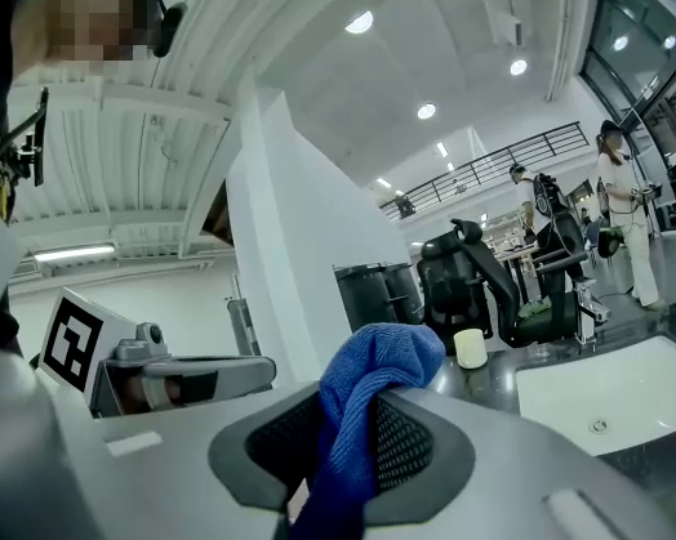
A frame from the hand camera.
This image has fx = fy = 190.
If I'm looking through this camera, how far away is the surface at (200, 271)?
A) 19.1 ft
B) 31.6 ft
C) 11.5 ft
C
What is the direct line distance between the blue cloth located at (361, 411) and the surface at (456, 271)?
A) 2.3 ft
B) 5.0 ft
C) 10.8 ft
D) 1.1 ft
B
Along the viewing direction, how far away is the surface at (409, 192)?
A) 6.1 ft
B) 11.0 ft
C) 19.8 ft
D) 35.6 ft
C
depth of the surface at (517, 190) relative to the surface at (456, 271), how much more
A) 5.0 ft
B) 13.3 ft
C) 8.2 ft
C
I need to know if the blue cloth located at (361, 411) is closer than 0.4 ft to the camera.
A) Yes
B) No
A
What depth does the camera see the surface at (367, 282) at?
A) 1.5 ft
B) 4.3 ft
C) 0.9 ft
D) 2.5 ft
B
Tell me how far into the scene the surface at (262, 196) sits, measured from the camera.
A) 1.9 ft
B) 1.3 ft
C) 2.8 ft
C
How far into the scene is the surface at (310, 264), counting from the camera?
A) 1.4 ft
B) 5.1 ft
C) 9.6 ft
D) 2.7 ft
D
